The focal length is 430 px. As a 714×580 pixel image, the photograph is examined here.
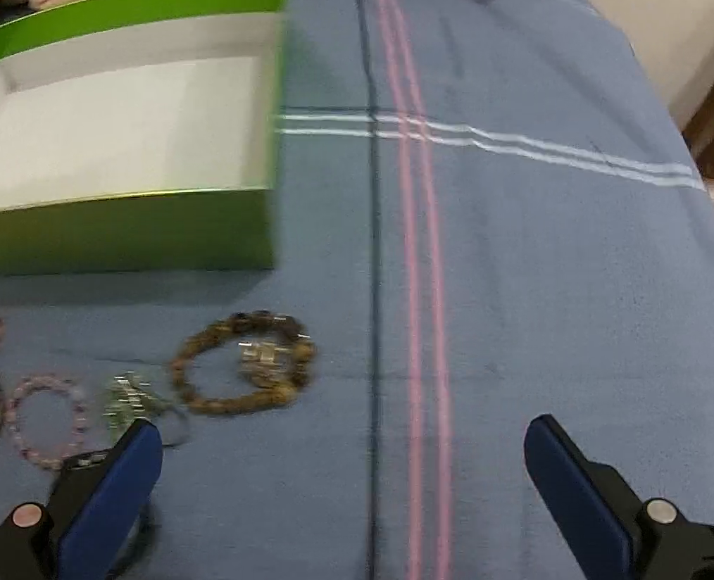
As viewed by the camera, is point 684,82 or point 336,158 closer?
point 336,158

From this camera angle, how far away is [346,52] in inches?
12.55

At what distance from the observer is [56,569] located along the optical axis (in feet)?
0.169

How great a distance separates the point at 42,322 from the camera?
0.206 meters

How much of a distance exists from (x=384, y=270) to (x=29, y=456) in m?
0.230

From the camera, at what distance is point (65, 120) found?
0.266 meters

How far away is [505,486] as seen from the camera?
0.199 meters

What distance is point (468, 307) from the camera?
0.780 ft

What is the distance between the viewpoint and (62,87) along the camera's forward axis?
28.1cm

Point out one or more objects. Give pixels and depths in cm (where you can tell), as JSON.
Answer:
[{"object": "bed", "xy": [530, 276], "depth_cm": 25.0}, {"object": "box", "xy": [86, 233], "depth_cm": 18.2}, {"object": "bracelets", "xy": [241, 364]}]

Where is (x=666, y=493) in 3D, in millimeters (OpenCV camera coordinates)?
(198, 127, 201)

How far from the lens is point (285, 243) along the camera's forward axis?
24.2 cm

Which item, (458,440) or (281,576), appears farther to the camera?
(458,440)

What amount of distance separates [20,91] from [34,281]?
21.9cm

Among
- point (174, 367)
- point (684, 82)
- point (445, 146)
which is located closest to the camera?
point (174, 367)

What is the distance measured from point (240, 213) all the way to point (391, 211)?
0.343ft

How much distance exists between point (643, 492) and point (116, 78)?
485mm

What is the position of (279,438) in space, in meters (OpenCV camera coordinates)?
(-0.037, 0.072, 0.200)
